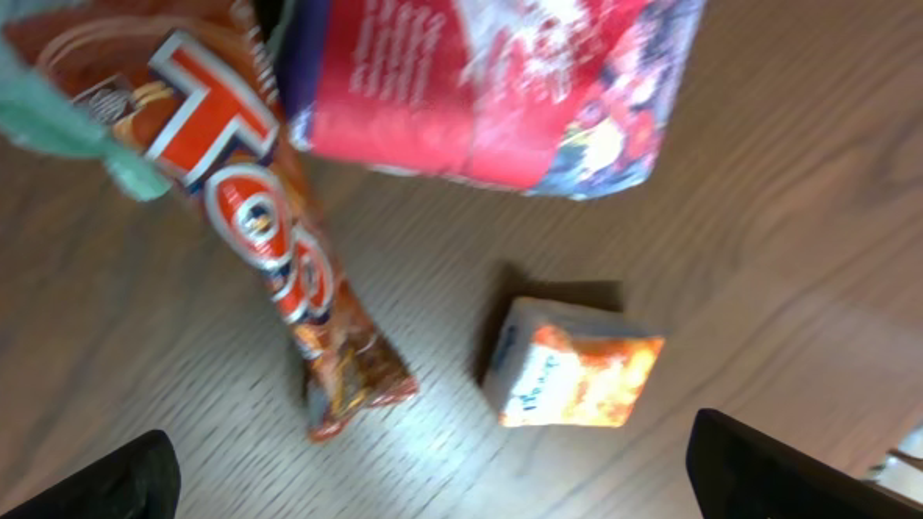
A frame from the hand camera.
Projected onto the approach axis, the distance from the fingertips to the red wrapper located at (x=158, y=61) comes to 48 millimetres.
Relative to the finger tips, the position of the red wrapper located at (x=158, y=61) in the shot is higher.
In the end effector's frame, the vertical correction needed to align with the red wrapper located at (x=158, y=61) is 69 millimetres up.
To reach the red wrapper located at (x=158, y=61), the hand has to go left.
